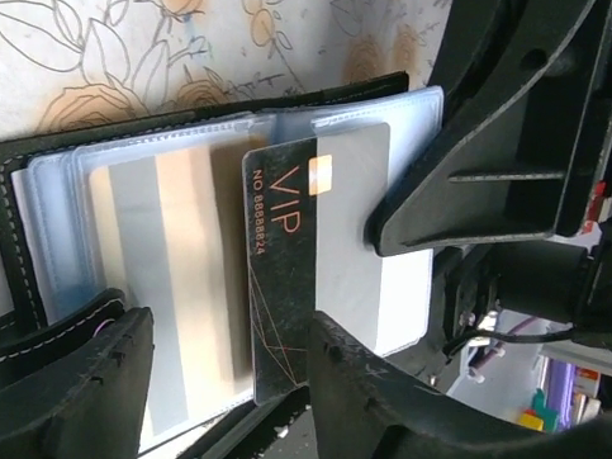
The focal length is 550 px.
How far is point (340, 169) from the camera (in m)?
0.164
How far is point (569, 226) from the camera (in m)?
0.196
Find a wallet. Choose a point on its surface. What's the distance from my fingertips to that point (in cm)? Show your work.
Where the fingertips would meet: at (226, 322), depth ≈ 14.9 cm
Wallet: at (62, 313), depth ≈ 13.8 cm
Ahead = object depth − fingertip depth = 13.8 − 14.9 = -1.1 cm
Right of the fingertips ≈ -4.2 cm
Down from the fingertips ≈ -0.3 cm
Total distance = √(ahead² + right² + down²) = √((-1.1)² + (-4.2)² + (-0.3)²) = 4.4 cm
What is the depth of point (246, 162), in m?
0.147
